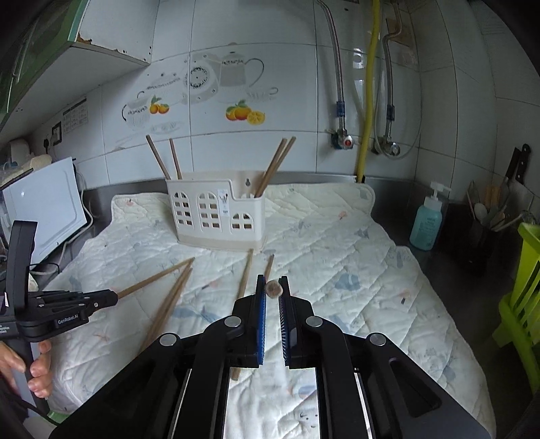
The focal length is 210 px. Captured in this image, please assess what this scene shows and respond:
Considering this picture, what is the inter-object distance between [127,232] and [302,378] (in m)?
0.53

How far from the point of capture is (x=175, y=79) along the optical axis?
1.339 ft

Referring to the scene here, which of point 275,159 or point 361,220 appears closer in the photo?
point 275,159

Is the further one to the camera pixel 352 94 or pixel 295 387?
pixel 352 94

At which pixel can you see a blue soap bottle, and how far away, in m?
(426, 226), 0.379 m

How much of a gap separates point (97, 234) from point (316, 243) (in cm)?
65.1

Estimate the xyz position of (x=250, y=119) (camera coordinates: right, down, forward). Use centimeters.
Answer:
(-4.8, -27.8, 47.2)

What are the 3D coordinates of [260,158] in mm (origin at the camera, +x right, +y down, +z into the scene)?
(-23, -185, 520)

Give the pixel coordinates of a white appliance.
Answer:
(44,216)

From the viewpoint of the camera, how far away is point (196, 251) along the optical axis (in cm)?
40.0

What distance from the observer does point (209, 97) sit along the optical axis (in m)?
0.44

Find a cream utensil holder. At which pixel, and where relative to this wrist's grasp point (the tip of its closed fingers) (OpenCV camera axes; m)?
[216, 213], offset (-0.099, -0.067, 0.246)

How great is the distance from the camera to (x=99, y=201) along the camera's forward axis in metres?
0.55

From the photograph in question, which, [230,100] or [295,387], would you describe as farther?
[230,100]

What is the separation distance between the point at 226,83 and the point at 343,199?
0.43 m

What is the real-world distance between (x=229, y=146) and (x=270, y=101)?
0.16 m

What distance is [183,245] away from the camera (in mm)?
421

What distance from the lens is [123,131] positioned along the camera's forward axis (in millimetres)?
464

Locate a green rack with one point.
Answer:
(520,287)

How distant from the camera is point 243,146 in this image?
1.658 ft

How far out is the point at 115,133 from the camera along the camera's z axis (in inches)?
18.30
